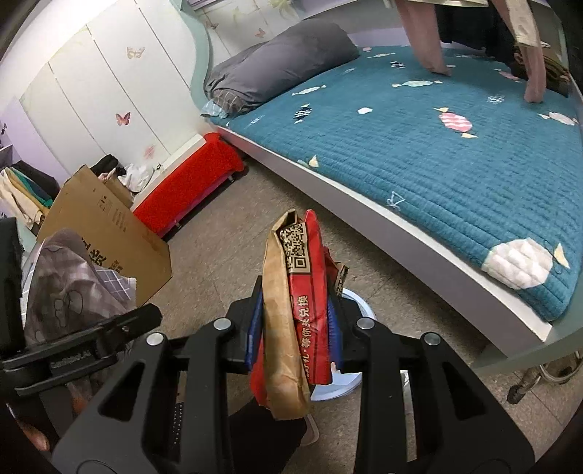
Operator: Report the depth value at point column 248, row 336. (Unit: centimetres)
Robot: 7 cm
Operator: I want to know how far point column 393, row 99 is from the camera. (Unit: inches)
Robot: 21 in
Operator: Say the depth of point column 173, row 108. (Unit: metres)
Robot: 1.32 m
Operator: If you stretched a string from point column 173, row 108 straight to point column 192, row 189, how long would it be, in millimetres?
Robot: 653 mm
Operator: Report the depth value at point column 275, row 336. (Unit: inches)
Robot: 3 in
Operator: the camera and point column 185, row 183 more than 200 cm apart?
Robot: No
